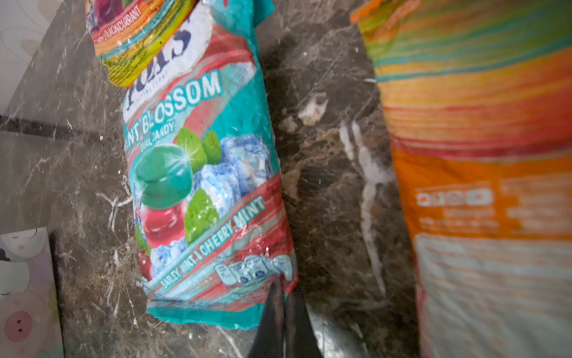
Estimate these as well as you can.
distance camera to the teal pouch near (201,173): 8.9 cm
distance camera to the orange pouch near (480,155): 4.7 cm
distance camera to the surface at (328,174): 9.6 cm
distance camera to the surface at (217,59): 8.8 cm
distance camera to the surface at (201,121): 9.0 cm
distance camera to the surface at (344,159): 9.3 cm
